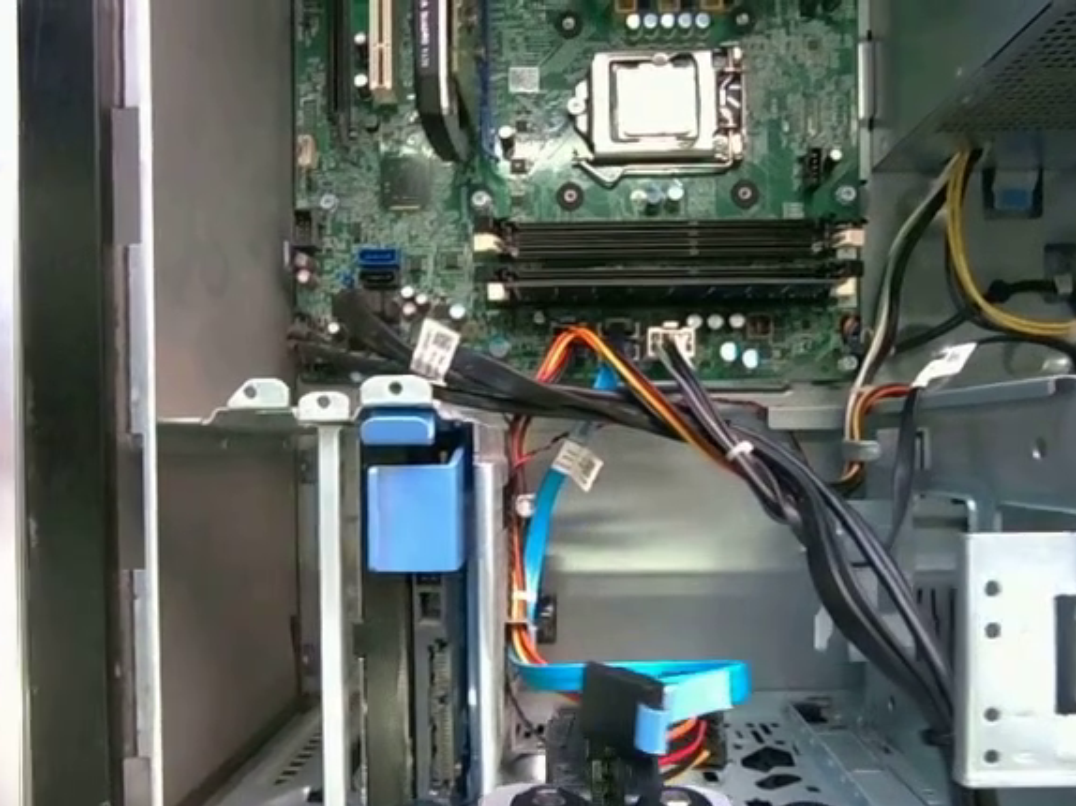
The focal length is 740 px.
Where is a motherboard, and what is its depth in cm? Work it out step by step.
Location: (634, 169)
Edge pixels: (297, 193), (859, 193)
Span in pixels = 859 - 297 = 562 px
Physical span ≈ 24.3 cm
Distance from the camera = focal length · physical span / span in pixels = 740 · 24.3 / 562 = 32.0 cm
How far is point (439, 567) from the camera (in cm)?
18.4
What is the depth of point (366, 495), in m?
0.183
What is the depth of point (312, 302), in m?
0.323
